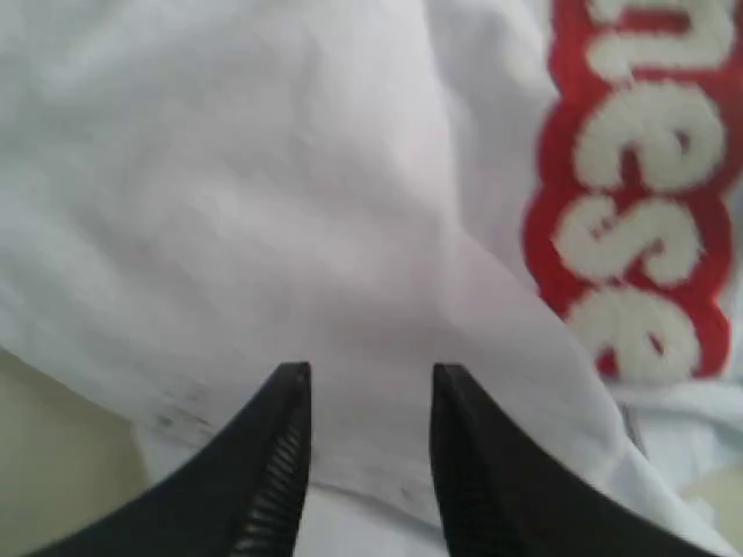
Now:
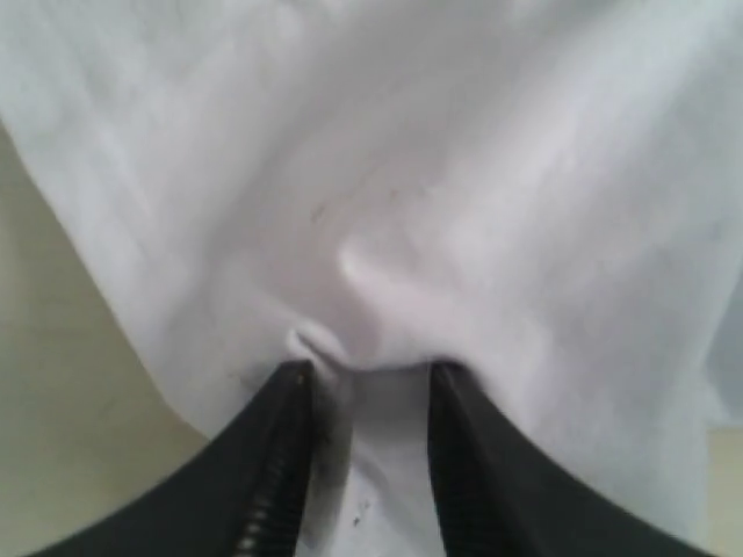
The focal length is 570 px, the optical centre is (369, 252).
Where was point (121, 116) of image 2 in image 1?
out of view
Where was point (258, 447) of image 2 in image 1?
on the gripper
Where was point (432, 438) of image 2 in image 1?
on the gripper
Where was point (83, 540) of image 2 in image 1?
on the gripper
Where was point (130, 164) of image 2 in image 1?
out of view
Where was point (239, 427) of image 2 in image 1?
on the gripper
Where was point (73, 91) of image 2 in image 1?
out of view
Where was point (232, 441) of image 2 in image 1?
on the gripper
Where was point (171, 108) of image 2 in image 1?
out of view
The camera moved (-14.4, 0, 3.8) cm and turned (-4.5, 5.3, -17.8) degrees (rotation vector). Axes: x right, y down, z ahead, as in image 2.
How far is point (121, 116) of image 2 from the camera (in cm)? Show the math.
Match in image 1: out of view, so can't triangulate
Depth by eye ≈ 12.8 cm
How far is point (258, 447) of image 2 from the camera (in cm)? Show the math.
Match in image 1: it moves with the camera, so can't triangulate
Depth by eye ≈ 8.3 cm
